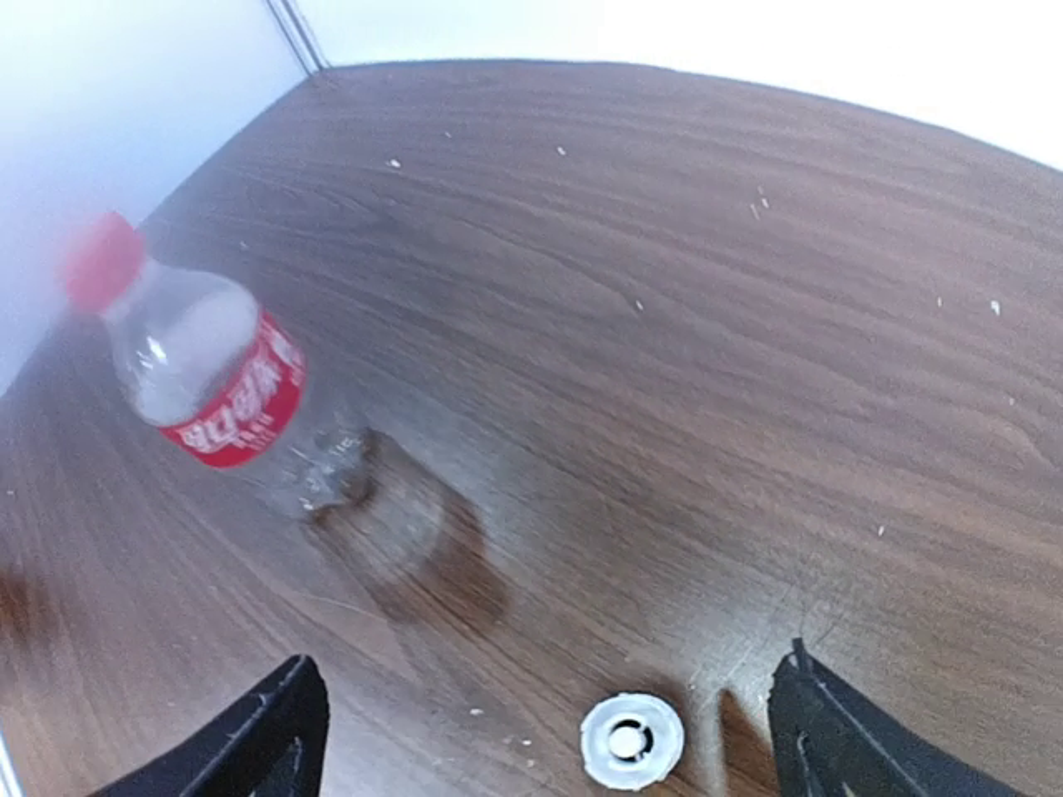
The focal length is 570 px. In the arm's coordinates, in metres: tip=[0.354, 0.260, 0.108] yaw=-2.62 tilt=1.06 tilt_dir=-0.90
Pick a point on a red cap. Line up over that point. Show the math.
Red cap: at (102, 266)
Going straight down, the gripper lands at: (615, 715)
Offset right in the image ≈ -0.117 m
Offset up in the image ≈ 0.097 m
Image right, in the arm's axes = (cos(yaw), sin(yaw)) = (cos(-2.62), sin(-2.62)) = (-0.867, -0.498)
Image up, in the arm's axes = (-sin(yaw), cos(yaw)) = (0.498, -0.867)
Move = offset right × image right + offset up × image up = -0.117 × (-0.867, -0.498) + 0.097 × (0.498, -0.867) = (0.150, -0.026) m
New position = tip + move = (0.354, 0.260) + (0.150, -0.026) = (0.504, 0.234) m
Length of the move = √(0.150² + (-0.026)²) = 0.152 m
Lined up before the move (within 0.02 m)? 0.152 ≥ 0.02, so no
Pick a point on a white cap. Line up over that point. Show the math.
White cap: at (633, 731)
Going straight down, the gripper lands at: (615, 715)
Offset right in the image ≈ 0.006 m
Offset up in the image ≈ -0.006 m
Image right, in the arm's axes = (cos(yaw), sin(yaw)) = (cos(-2.62), sin(-2.62)) = (-0.867, -0.498)
Image up, in the arm's axes = (-sin(yaw), cos(yaw)) = (0.498, -0.867)
Move = offset right × image right + offset up × image up = 0.006 × (-0.867, -0.498) + (-0.006) × (0.498, -0.867) = (-0.008, 0.002) m
New position = tip + move = (0.354, 0.260) + (-0.008, 0.002) = (0.346, 0.262) m
Length of the move = √((-0.008)² + 0.002²) = 0.008 m
Lined up before the move (within 0.02 m)? 0.008 < 0.02, so yes
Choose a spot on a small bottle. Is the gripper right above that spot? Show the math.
Small bottle: at (208, 366)
Going straight down, the gripper lands at: (615, 715)
Offset right in the image ≈ -0.109 m
Offset up in the image ≈ 0.094 m
Image right, in the arm's axes = (cos(yaw), sin(yaw)) = (cos(-2.62), sin(-2.62)) = (-0.867, -0.498)
Image up, in the arm's axes = (-sin(yaw), cos(yaw)) = (0.498, -0.867)
Move = offset right × image right + offset up × image up = -0.109 × (-0.867, -0.498) + 0.094 × (0.498, -0.867) = (0.141, -0.027) m
New position = tip + move = (0.354, 0.260) + (0.141, -0.027) = (0.495, 0.233) m
Length of the move = √(0.141² + (-0.027)²) = 0.144 m
Lined up (within 0.02 m)? 0.144 ≥ 0.02, so no
